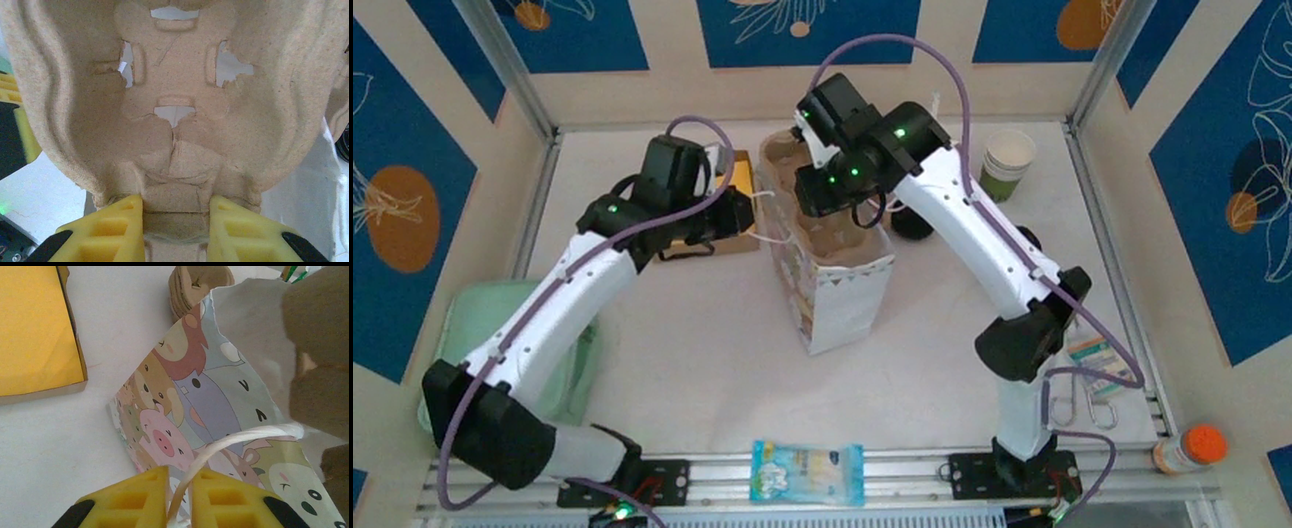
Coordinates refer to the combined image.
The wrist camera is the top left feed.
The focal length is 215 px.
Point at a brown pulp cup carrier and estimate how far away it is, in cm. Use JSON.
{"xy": [174, 93], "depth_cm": 11.3}
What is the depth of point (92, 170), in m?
0.086
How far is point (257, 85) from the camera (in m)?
0.086
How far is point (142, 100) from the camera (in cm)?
11.4
